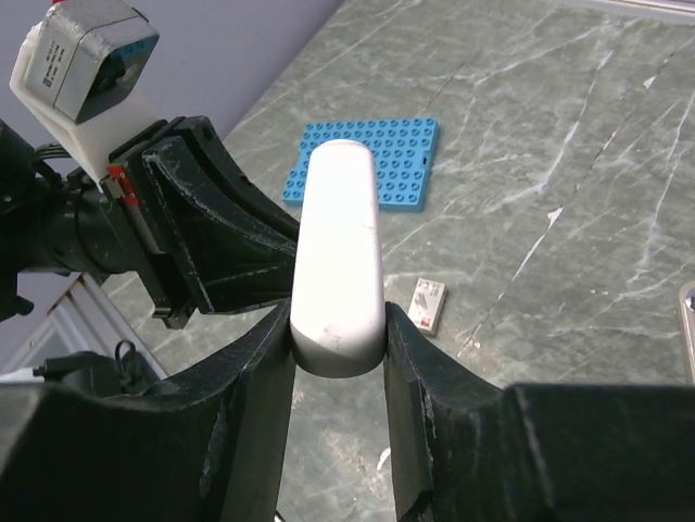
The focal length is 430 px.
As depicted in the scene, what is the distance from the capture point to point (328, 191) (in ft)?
0.53

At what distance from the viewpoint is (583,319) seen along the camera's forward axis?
1.320 ft

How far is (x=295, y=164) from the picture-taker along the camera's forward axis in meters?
0.62

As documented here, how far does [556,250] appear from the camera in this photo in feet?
1.44

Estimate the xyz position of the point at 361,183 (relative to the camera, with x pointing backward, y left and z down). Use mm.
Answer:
(-164, -2, -29)

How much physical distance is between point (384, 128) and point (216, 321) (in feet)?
1.09

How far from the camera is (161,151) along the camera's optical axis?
19.2cm

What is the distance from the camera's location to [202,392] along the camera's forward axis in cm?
7.3

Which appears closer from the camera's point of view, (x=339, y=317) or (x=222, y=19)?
(x=339, y=317)

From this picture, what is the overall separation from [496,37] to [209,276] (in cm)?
54.6

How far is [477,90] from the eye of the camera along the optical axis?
0.56 meters

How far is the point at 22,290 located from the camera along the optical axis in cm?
63.2

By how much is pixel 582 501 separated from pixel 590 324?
0.42 metres

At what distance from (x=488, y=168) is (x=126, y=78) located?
0.41 meters

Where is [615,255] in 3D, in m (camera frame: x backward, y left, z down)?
(-0.416, -0.255, -0.004)

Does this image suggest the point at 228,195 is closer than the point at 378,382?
Yes

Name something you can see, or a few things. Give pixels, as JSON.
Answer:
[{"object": "blue studded plate", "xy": [375, 163]}]

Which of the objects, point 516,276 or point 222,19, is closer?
point 516,276
